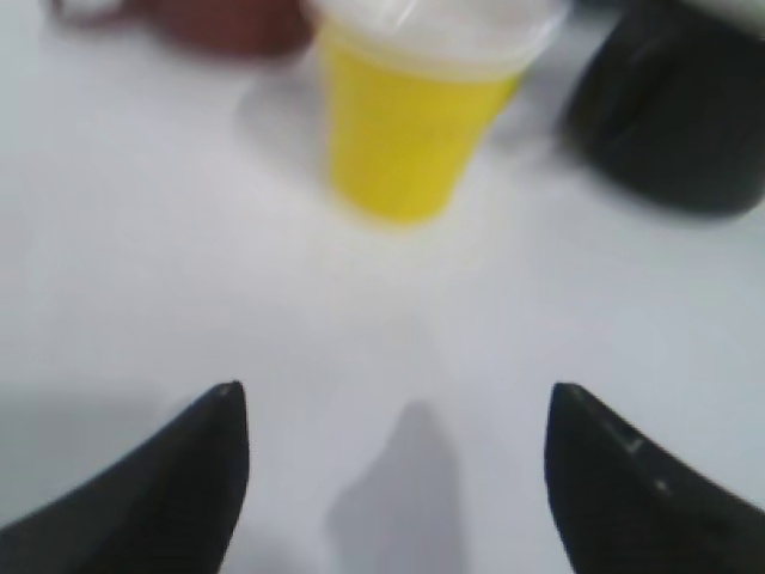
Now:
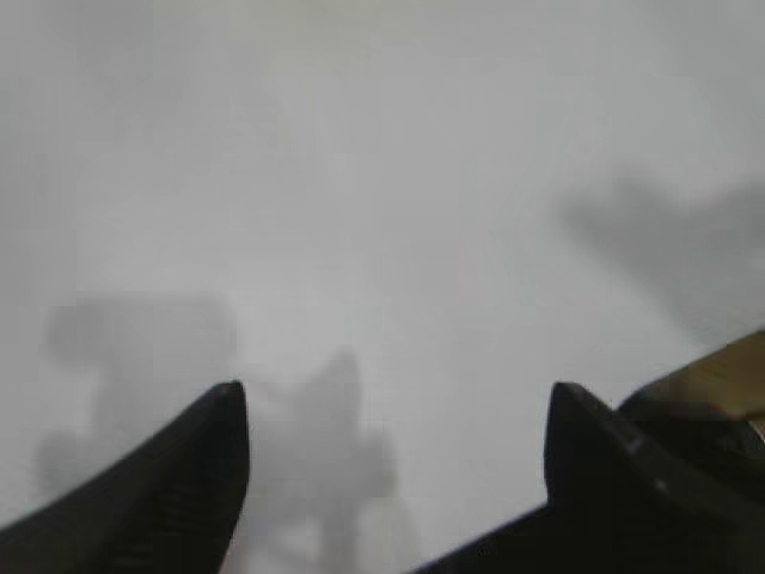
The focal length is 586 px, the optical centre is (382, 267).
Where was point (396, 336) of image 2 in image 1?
out of view
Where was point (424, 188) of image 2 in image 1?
out of view
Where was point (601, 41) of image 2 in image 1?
out of view
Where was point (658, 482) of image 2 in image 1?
on the gripper
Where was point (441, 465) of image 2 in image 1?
out of view
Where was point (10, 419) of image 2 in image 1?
out of view
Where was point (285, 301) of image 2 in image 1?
out of view
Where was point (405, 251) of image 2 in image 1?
out of view
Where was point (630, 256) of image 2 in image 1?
out of view
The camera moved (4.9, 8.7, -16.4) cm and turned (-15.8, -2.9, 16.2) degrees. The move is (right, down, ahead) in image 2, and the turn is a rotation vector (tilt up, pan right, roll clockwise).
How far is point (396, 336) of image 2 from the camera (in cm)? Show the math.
In image 1: out of view, so can't triangulate
Estimated depth ≈ 27.0 cm
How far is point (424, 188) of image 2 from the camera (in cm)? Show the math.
In image 1: out of view, so can't triangulate
Estimated depth ≈ 29.3 cm
